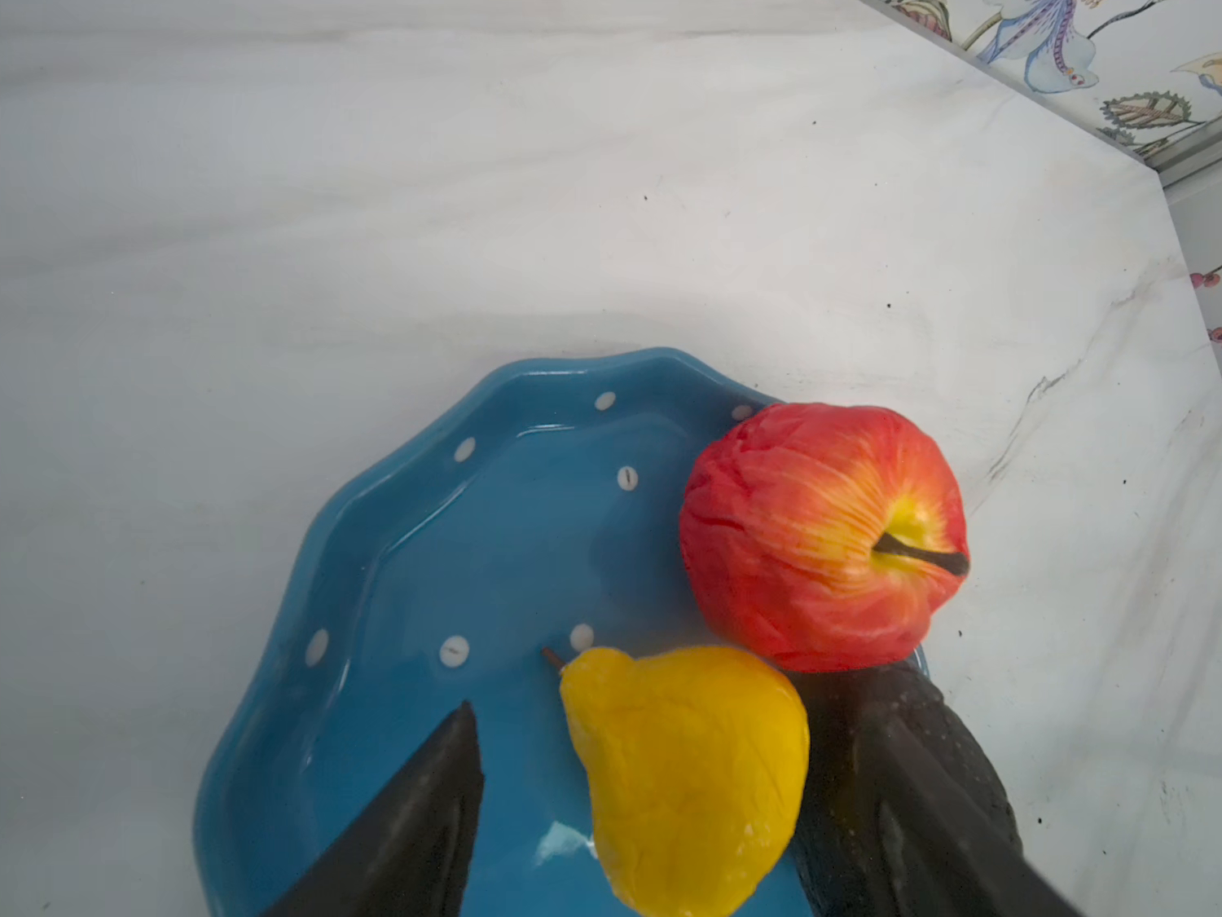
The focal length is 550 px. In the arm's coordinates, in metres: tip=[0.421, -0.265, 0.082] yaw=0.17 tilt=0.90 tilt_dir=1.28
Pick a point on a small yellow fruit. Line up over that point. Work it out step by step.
Small yellow fruit: pixel (683, 782)
Going straight down, the gripper lands at: (616, 716)
Error right in the picture ≈ 0.009 m
Error up in the picture ≈ -0.010 m
Picture right, in the arm's axes = (cos(yaw), sin(yaw)) = (cos(0.17), sin(0.17)) = (0.986, 0.169)
Picture up, in the arm's axes = (-sin(yaw), cos(yaw)) = (-0.169, 0.986)
Move = error right · picture right + error up · picture up = 0.009 · (0.986, 0.169) + (-0.010) · (-0.169, 0.986) = (0.011, -0.008) m
Target = tip + move = (0.421, -0.265) + (0.011, -0.008) = (0.432, -0.273) m
Length of the move = √(0.011² + (-0.008)²) = 0.014 m
Lined up already (within 0.02 m)? 0.014 < 0.02, so yes
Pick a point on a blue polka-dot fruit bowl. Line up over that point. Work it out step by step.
Blue polka-dot fruit bowl: pixel (404, 562)
Going straight down, the gripper lands at: (616, 716)
Error right in the picture ≈ -0.042 m
Error up in the picture ≈ 0.031 m
Picture right, in the arm's axes = (cos(yaw), sin(yaw)) = (cos(0.17), sin(0.17)) = (0.986, 0.169)
Picture up, in the arm's axes = (-sin(yaw), cos(yaw)) = (-0.169, 0.986)
Move = error right · picture right + error up · picture up = -0.042 · (0.986, 0.169) + 0.031 · (-0.169, 0.986) = (-0.047, 0.023) m
Target = tip + move = (0.421, -0.265) + (-0.047, 0.023) = (0.374, -0.242) m
Length of the move = √((-0.047)² + 0.023²) = 0.052 m
Lined up already (within 0.02 m)? 0.052 ≥ 0.02, so no
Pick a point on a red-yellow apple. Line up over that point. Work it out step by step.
Red-yellow apple: pixel (811, 535)
Going straight down, the gripper lands at: (616, 716)
Error right in the picture ≈ 0.031 m
Error up in the picture ≈ 0.034 m
Picture right, in the arm's axes = (cos(yaw), sin(yaw)) = (cos(0.17), sin(0.17)) = (0.986, 0.169)
Picture up, in the arm's axes = (-sin(yaw), cos(yaw)) = (-0.169, 0.986)
Move = error right · picture right + error up · picture up = 0.031 · (0.986, 0.169) + 0.034 · (-0.169, 0.986) = (0.025, 0.039) m
Target = tip + move = (0.421, -0.265) + (0.025, 0.039) = (0.446, -0.226) m
Length of the move = √(0.025² + 0.039²) = 0.046 m
Lined up already (within 0.02 m)? 0.046 ≥ 0.02, so no
